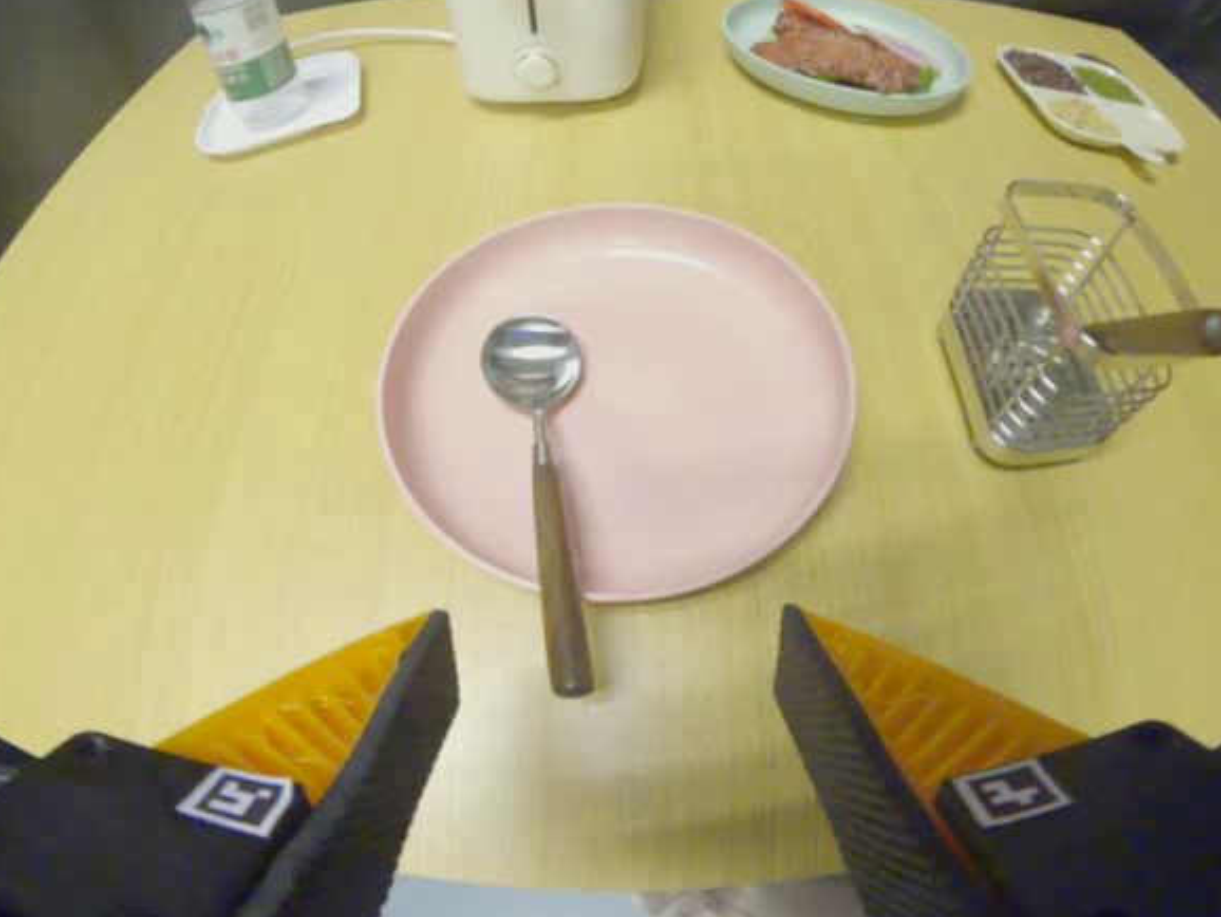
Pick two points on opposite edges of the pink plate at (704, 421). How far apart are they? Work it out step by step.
Physical size ≈ 20.3 cm
Edge pixels: (381, 403), (854, 403)
Size in pixels = 854 - 381 = 473 px
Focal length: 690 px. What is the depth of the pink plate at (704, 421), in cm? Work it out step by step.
Depth = focal length * physical size / size in pixels = 690 * 20.3 / 473 = 29.6 cm
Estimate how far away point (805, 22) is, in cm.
51.3
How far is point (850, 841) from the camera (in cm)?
7.9
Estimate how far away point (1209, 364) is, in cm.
31.7
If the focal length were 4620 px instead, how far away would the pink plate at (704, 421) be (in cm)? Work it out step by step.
Depth = focal length * physical size / size in pixels = 4620 * 20.3 / 473 = 198.3 cm
